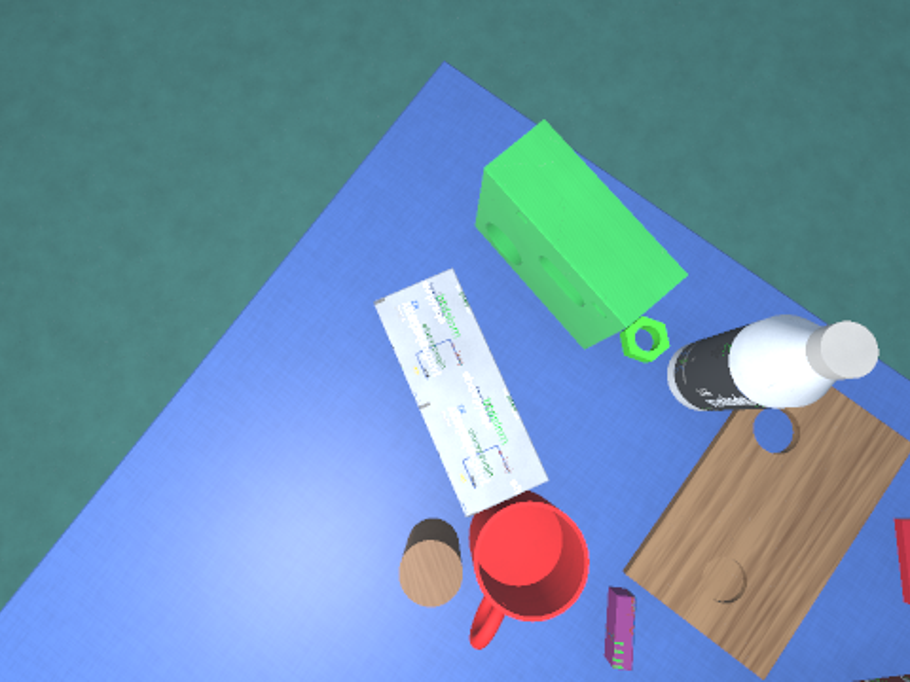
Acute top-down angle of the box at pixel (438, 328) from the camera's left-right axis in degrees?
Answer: 66 deg
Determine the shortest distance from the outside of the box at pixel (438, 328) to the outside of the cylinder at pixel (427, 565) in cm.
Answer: 2.0 centimeters
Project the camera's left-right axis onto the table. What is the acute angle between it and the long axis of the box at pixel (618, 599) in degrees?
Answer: 84 deg
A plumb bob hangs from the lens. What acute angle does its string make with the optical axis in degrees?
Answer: 8 deg
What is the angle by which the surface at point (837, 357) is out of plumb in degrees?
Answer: 89 deg
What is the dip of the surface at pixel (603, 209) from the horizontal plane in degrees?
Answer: 0 deg
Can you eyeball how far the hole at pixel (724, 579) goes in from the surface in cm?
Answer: 0.6 centimeters
